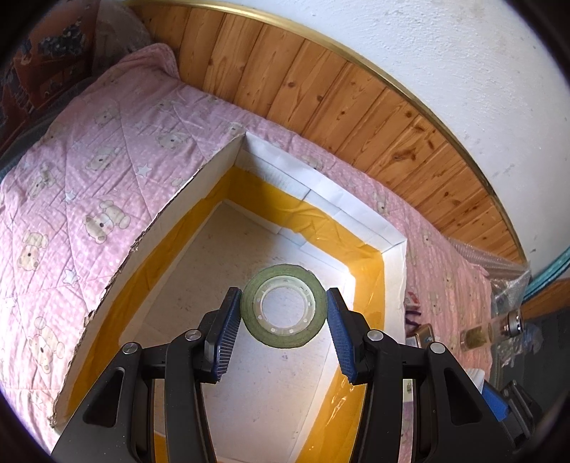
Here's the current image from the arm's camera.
The spot at column 358, row 159 closer than the spot at column 376, row 299?
A. No B. Yes
Answer: A
How far from the camera would you say the spot at column 255, row 81 is?
A. 15.3 inches B. 8.3 inches
Answer: A
From the camera, how far is the spot at column 305, row 422?
A. 7.6 inches B. 3.5 inches
Answer: A
Tell me the distance from the camera to the spot at column 248, row 360.
A. 8.4 inches B. 15.3 inches C. 4.6 inches
Answer: A
Less than 30 inches between the lens and the spot at column 180, row 104?
A. Yes B. No
Answer: A
Please report the distance between the lens and the spot at column 110, row 300.
A. 2.2 inches B. 7.4 inches C. 1.2 inches D. 4.0 inches
Answer: D
I'd like to know the distance between the spot at column 180, row 104 and the spot at column 376, row 299.
A. 10.2 inches B. 71.5 inches C. 19.5 inches D. 37.4 inches
Answer: C
